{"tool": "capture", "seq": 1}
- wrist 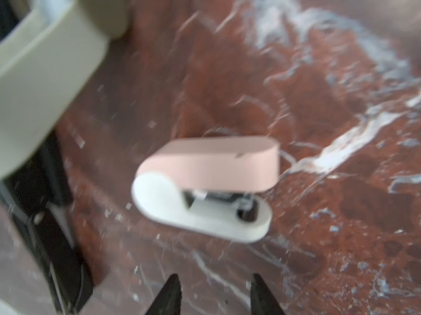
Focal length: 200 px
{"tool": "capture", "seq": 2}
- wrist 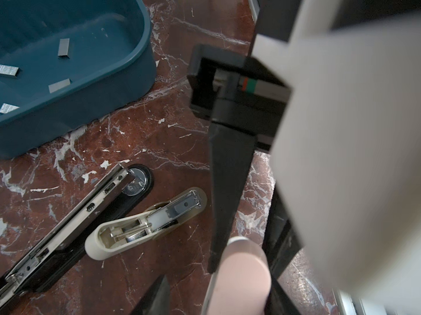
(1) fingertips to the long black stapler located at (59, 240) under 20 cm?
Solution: yes
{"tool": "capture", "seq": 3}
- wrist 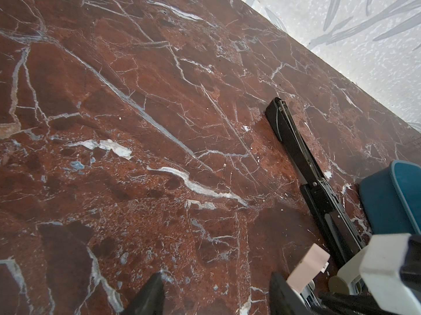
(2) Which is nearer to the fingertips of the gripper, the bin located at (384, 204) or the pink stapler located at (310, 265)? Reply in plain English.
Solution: The pink stapler is nearest.
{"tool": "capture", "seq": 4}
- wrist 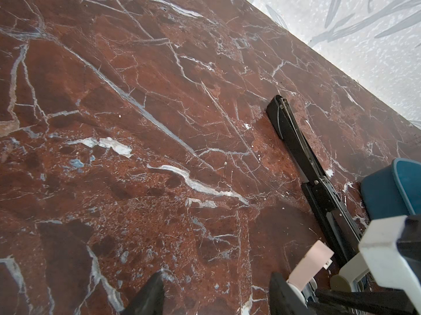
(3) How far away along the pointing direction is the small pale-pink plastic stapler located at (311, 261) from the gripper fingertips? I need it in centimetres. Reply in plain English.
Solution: 6.2 cm ahead.
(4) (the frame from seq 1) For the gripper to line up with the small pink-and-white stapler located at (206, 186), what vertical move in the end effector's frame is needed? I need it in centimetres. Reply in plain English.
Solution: I'd say 4.5 cm up.
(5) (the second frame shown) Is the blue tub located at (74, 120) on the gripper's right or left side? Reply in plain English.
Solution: Should be left.
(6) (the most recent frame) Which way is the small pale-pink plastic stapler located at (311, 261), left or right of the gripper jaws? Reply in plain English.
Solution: Right, judging by the image.
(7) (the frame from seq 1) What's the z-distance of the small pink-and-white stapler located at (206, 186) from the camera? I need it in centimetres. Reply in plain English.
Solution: The small pink-and-white stapler located at (206, 186) sits about 8.3 cm away.
